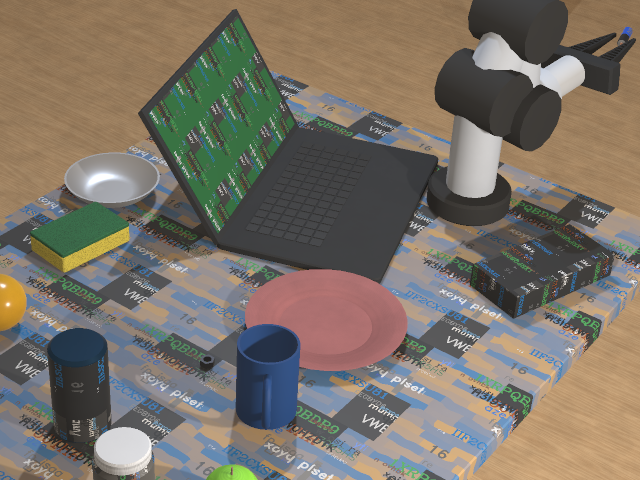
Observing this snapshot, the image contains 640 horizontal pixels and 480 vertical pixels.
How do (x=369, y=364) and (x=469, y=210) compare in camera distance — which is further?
(x=469, y=210)

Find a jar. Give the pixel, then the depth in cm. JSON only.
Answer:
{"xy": [123, 456], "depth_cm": 128.8}

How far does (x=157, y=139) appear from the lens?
1.729 metres

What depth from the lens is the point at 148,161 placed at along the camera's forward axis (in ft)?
6.311

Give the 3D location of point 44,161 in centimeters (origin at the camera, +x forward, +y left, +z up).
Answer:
(329.9, 70.4, 20.1)

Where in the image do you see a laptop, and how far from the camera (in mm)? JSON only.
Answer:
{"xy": [278, 166], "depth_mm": 1966}

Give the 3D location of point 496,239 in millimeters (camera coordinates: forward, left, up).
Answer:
(1857, -254, 1)

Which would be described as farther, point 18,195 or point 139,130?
point 139,130

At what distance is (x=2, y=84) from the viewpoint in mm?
3619

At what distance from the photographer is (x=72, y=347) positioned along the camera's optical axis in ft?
4.671

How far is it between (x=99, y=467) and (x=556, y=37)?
90.2 cm

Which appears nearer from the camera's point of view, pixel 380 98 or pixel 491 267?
pixel 491 267

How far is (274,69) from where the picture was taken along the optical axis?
378.1cm

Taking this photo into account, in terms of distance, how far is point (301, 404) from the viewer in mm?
1548

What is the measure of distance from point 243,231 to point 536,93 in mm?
454

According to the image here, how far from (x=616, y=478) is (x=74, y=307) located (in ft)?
4.104

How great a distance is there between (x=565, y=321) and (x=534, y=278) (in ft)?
0.229

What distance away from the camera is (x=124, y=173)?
1.932m

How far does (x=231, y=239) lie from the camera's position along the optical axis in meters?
1.801
